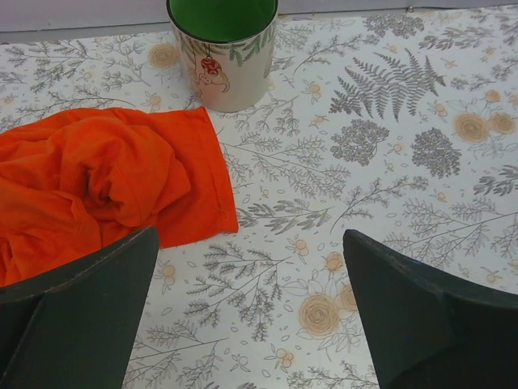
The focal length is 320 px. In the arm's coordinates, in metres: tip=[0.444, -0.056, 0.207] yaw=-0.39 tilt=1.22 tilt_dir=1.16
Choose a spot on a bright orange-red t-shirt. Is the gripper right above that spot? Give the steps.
Bright orange-red t-shirt: at (97, 182)
Where the gripper would land: (243, 276)
Error right in the image: about -0.139 m
Error up in the image: about 0.080 m
Image right, in the arm's axes = (cos(yaw), sin(yaw)) = (cos(-0.39), sin(-0.39)) = (0.925, -0.380)
Image up, in the arm's axes = (-sin(yaw), cos(yaw)) = (0.380, 0.925)
Move = error right * image right + error up * image up = -0.139 * (0.925, -0.380) + 0.080 * (0.380, 0.925) = (-0.098, 0.127) m
Target = tip + move = (0.444, -0.056) + (-0.098, 0.127) = (0.346, 0.071) m
Distance to move = sqrt((-0.098)^2 + 0.127^2) = 0.160 m
Lined up (within 0.02 m)? 0.160 >= 0.02, so no
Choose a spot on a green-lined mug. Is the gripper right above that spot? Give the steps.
Green-lined mug: at (222, 49)
Where the gripper would land: (243, 276)
Error right in the image: about -0.022 m
Error up in the image: about 0.185 m
Image right, in the arm's axes = (cos(yaw), sin(yaw)) = (cos(-0.39), sin(-0.39)) = (0.925, -0.380)
Image up, in the arm's axes = (-sin(yaw), cos(yaw)) = (0.380, 0.925)
Move = error right * image right + error up * image up = -0.022 * (0.925, -0.380) + 0.185 * (0.380, 0.925) = (0.050, 0.179) m
Target = tip + move = (0.444, -0.056) + (0.050, 0.179) = (0.494, 0.123) m
Distance to move = sqrt(0.050^2 + 0.179^2) = 0.186 m
Lined up (within 0.02 m)? 0.186 >= 0.02, so no
